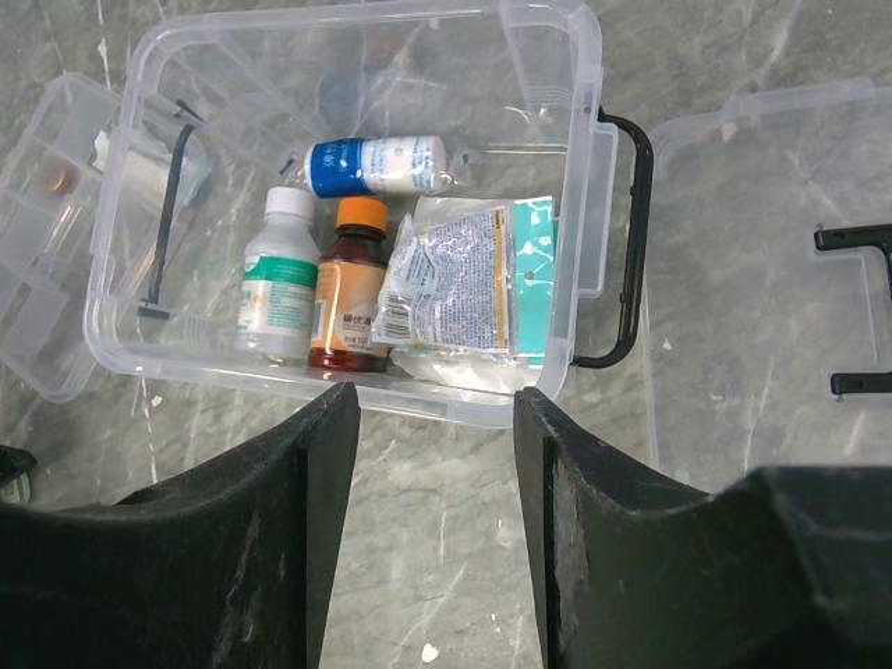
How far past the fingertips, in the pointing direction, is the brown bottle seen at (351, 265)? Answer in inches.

5.3 inches

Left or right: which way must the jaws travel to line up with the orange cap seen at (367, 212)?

left

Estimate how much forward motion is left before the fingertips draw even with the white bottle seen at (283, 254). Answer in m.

0.149 meters

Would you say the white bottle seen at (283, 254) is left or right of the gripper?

left

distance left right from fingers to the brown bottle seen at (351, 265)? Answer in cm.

5.4 centimeters to the left

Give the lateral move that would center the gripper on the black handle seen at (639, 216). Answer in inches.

3.2 inches to the right

